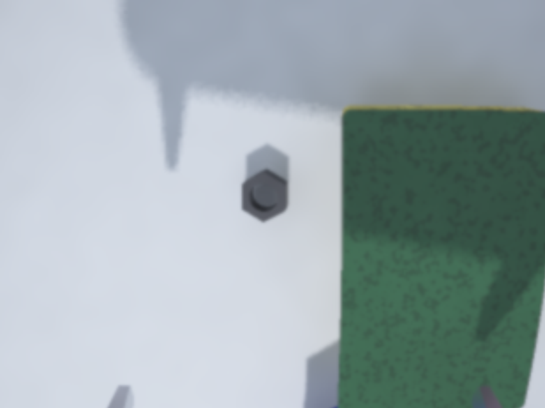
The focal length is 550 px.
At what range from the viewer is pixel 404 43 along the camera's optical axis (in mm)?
148

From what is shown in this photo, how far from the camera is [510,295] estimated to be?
135 mm

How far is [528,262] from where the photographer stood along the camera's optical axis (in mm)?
133

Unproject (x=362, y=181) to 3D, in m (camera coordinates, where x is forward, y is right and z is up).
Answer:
(0.134, 0.022, 0.006)

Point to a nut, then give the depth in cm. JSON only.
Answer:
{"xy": [258, 209], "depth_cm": 15.9}

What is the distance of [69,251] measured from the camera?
0.177 metres

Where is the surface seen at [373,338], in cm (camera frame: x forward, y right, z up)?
(14.3, 2.7, -3.6)

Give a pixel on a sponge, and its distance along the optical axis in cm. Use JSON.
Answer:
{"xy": [441, 255], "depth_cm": 13.6}

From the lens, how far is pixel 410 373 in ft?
0.473

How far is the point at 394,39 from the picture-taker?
14.8 cm

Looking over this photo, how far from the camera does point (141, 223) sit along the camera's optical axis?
0.560ft

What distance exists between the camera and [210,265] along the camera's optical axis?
171mm
